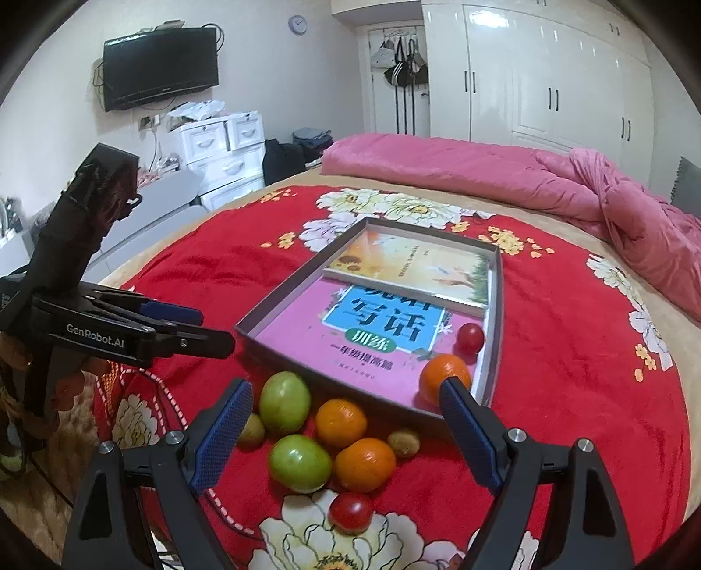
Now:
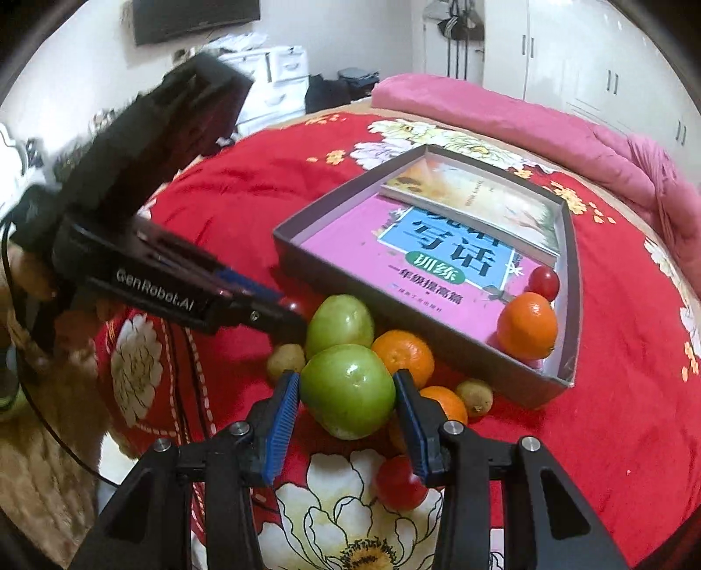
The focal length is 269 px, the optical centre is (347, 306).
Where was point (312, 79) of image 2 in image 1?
[268, 144]
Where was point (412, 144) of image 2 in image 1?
[355, 216]
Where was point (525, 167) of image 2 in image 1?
[462, 218]
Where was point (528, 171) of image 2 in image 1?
[465, 222]
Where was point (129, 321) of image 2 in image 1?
[125, 399]
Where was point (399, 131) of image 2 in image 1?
[344, 203]
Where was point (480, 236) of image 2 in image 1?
[412, 303]
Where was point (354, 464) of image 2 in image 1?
[315, 501]
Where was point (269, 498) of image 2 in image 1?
[255, 530]
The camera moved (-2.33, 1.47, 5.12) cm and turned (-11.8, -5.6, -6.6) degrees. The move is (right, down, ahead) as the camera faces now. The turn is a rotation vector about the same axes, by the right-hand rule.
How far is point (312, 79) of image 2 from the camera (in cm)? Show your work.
Match in image 1: (268, 144)
Lens distortion: too large to triangulate
Depth ≈ 118.3 cm
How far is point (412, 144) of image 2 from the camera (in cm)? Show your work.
Match in image 1: (355, 216)
Lens distortion: too large to triangulate
Depth ≈ 38.4 cm
